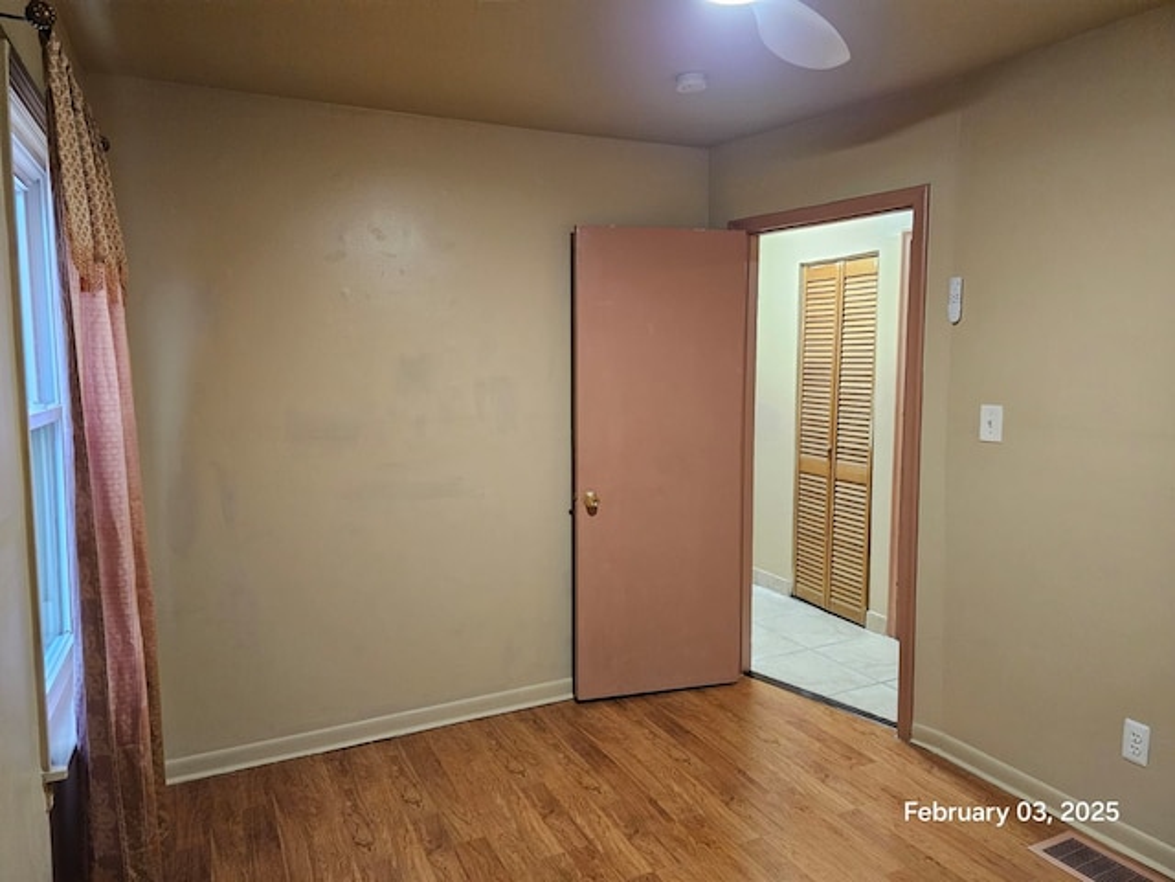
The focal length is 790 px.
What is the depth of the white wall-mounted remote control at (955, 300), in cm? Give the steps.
Edge pixels: (955, 276), (954, 325)
Actual span across the view ~ 16.5 cm
Span in pixels = sqrt((955 - 954)**2 + (325 - 276)**2) = 49 px
Depth = focal length * actual span / span in pixels = 790 * 16.5 / 49 = 266.0 cm
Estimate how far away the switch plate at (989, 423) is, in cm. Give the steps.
Edge pixels: (991, 404), (990, 442)
Actual span across the view ~ 12.5 cm
Span in pixels = sqrt((991 - 990)**2 + (442 - 404)**2) = 38 px
Depth = focal length * actual span / span in pixels = 790 * 12.5 / 38 = 259.9 cm
